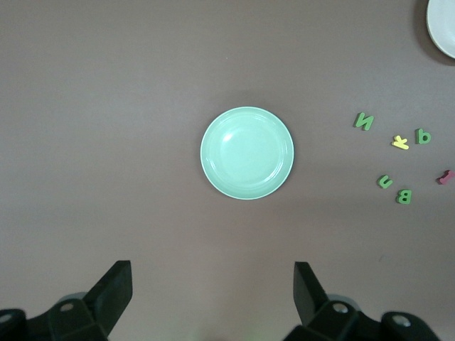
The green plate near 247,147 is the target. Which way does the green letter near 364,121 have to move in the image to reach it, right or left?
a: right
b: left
b
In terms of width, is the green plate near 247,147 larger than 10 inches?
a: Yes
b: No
b
